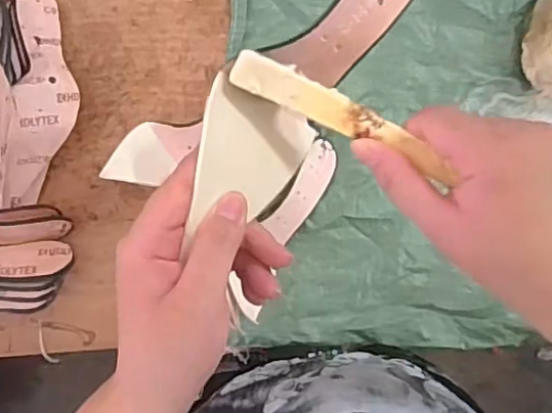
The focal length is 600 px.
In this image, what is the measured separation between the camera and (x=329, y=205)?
26.64 inches

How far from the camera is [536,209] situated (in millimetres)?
301

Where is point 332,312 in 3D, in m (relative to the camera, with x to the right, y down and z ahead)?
(0.060, 0.113, 0.673)

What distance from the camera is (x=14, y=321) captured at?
25.35 inches

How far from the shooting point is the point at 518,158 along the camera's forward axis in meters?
0.294

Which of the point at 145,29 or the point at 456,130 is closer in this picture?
the point at 456,130

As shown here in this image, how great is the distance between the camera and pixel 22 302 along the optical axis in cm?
62.7

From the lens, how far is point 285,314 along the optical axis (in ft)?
2.184

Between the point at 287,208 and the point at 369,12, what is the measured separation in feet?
1.137

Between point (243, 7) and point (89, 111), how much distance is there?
21.4 centimetres

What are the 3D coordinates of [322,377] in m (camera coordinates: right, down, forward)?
(0.031, 0.115, 0.426)

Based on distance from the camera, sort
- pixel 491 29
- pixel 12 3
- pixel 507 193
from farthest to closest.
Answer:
pixel 491 29
pixel 12 3
pixel 507 193

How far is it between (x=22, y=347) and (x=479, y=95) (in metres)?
0.580

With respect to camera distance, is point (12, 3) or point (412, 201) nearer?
point (412, 201)

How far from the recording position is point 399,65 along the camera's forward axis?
0.691 meters

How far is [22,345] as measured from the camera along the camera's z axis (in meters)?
0.648

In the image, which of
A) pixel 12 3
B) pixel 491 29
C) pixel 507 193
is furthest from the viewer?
pixel 491 29

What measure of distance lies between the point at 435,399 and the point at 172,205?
0.725 ft

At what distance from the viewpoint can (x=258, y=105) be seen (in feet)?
1.106

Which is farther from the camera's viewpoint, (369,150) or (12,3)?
(12,3)

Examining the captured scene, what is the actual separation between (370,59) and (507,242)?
429 mm

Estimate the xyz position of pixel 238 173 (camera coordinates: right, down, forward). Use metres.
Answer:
(-0.021, -0.018, 0.323)
